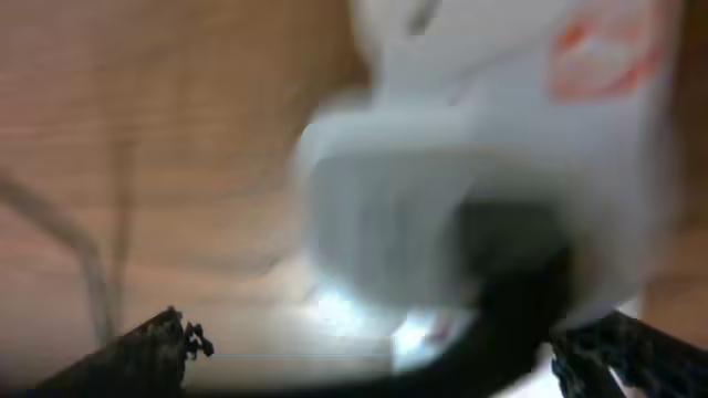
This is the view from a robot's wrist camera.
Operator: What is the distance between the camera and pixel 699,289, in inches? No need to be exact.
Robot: Around 4 in.
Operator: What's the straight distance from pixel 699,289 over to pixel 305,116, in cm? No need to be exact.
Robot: Around 14 cm.
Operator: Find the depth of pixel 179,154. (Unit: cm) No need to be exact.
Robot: Around 15 cm.
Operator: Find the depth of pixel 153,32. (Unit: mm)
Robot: Around 138 mm.
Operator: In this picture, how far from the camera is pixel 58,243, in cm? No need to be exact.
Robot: Around 19 cm.
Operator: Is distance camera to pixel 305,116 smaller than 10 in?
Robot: Yes.
